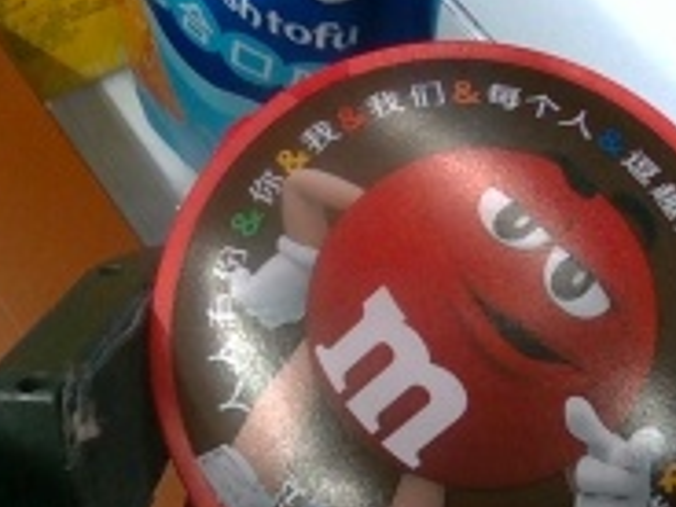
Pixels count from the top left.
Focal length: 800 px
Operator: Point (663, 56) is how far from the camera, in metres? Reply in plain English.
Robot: The depth of point (663, 56) is 0.299 metres.
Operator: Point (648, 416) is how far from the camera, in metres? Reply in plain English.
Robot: The depth of point (648, 416) is 0.078 metres.
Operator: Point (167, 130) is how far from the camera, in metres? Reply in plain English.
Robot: The depth of point (167, 130) is 0.263 metres.
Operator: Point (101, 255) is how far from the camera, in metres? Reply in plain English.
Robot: The depth of point (101, 255) is 0.199 metres.
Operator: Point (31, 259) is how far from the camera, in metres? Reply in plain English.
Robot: The depth of point (31, 259) is 0.198 metres.
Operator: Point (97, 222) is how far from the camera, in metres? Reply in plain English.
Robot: The depth of point (97, 222) is 0.203 metres.
